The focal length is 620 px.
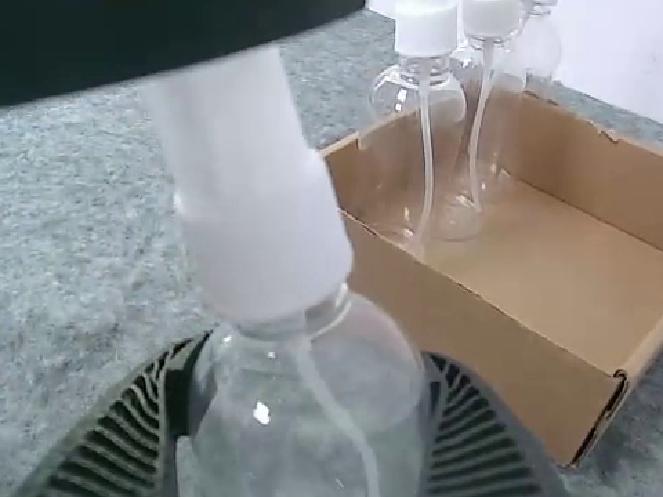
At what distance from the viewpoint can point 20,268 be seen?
278mm

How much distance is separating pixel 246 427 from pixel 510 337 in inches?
5.33

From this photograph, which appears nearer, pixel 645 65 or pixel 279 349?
pixel 279 349

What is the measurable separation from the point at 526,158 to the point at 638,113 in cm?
13.8

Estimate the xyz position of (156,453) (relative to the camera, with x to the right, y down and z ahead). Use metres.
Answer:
(-0.026, 0.031, 0.094)

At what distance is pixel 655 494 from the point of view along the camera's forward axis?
0.23 m

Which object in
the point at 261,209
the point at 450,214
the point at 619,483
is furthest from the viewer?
the point at 450,214

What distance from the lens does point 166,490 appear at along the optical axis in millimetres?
89

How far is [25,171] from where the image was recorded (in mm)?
329

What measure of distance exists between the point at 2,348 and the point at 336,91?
0.27 meters

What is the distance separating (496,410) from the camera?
3.99 inches

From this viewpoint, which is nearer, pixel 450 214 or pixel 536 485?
pixel 536 485

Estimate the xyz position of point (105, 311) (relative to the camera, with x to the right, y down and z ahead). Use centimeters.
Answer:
(-9.7, 2.7, 26.5)

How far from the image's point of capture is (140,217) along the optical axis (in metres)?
0.31

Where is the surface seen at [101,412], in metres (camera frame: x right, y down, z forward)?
(-0.037, 0.027, 0.101)

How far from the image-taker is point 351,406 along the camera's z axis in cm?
9.7

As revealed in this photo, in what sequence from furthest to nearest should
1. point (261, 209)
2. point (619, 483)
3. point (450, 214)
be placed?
point (450, 214) > point (619, 483) > point (261, 209)

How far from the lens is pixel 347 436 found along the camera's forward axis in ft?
0.32

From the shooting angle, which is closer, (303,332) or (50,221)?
(303,332)

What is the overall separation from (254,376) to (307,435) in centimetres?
1.2

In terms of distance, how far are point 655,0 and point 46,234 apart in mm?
386

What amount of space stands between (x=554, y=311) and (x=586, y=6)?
247 millimetres

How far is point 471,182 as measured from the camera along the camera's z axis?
1.073 feet
